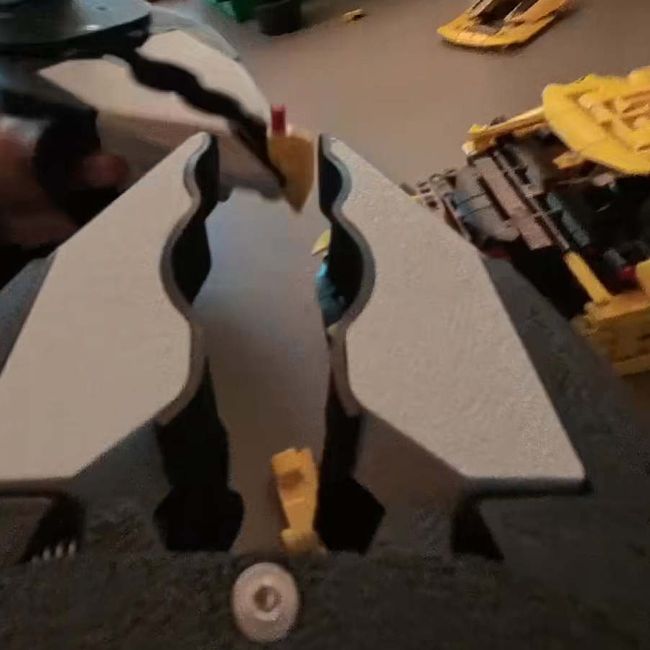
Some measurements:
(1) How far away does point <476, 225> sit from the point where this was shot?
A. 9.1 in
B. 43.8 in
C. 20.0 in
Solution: A
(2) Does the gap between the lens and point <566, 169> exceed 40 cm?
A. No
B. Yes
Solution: A
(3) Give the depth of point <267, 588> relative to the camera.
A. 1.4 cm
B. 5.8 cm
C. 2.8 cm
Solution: B
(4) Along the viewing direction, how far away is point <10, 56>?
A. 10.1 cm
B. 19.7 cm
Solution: B
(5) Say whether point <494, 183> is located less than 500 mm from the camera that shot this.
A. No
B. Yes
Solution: B
